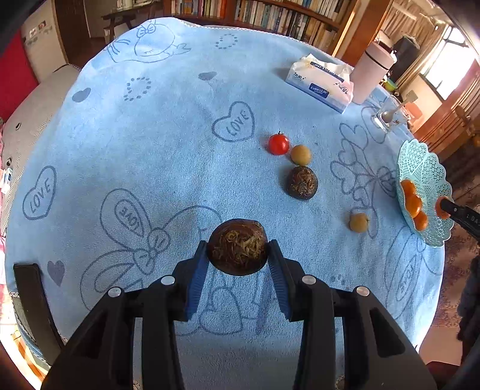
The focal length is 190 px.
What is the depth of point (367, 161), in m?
0.254
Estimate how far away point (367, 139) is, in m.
0.274
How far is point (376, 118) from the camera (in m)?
0.308
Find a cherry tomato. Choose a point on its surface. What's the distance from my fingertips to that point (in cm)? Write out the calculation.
Where the fingertips would meet: pixel (238, 246), depth ≈ 13.1 cm
Cherry tomato: pixel (279, 144), depth ≈ 21.5 cm
Forward = object depth - fingertip depth = 21.5 - 13.1 = 8.4 cm
Right of the fingertips ≈ 5.0 cm
Down from the fingertips ≈ -10.1 cm
Distance = √(forward² + right² + down²) = √(8.4² + 5.0² + (-10.1)²) = 14.1 cm
